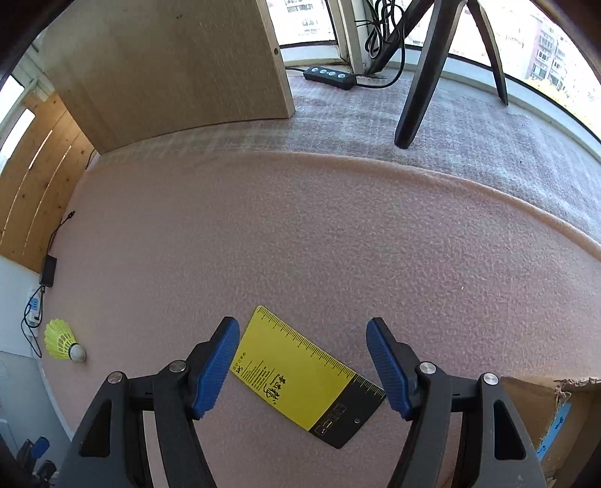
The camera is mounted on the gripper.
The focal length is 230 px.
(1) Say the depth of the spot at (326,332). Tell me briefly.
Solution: Roughly 0.134 m from the viewpoint.
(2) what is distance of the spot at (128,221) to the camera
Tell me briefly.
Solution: About 0.226 m.
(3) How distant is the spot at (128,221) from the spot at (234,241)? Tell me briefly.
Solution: 0.178 m or so.
